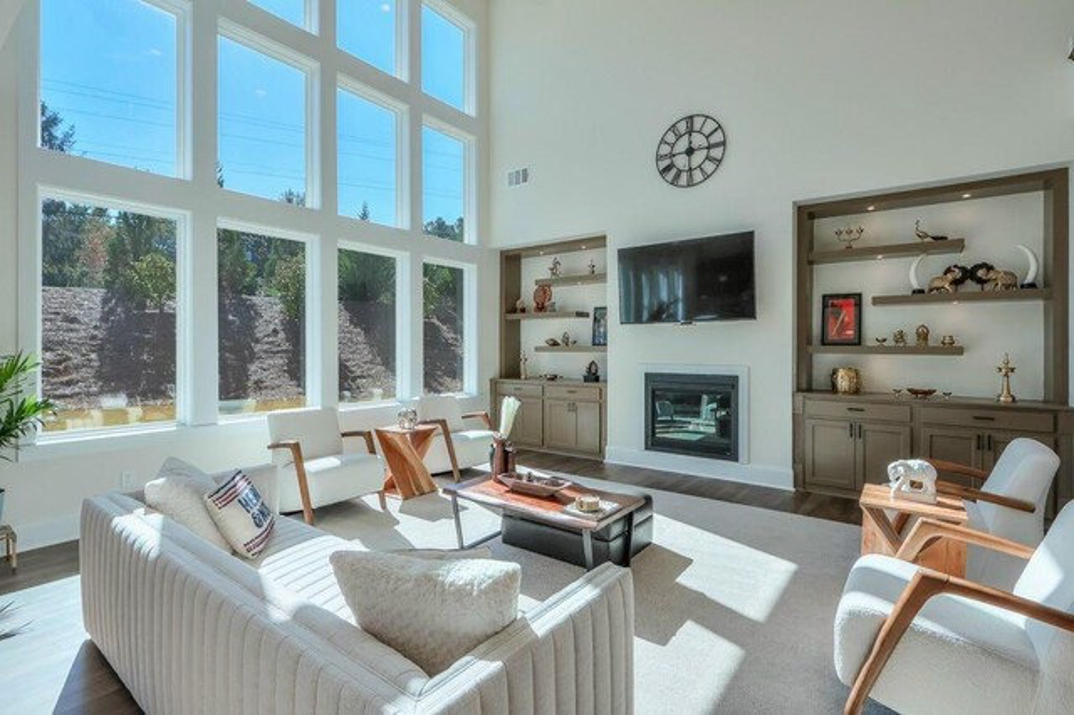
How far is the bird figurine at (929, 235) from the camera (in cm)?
469.9
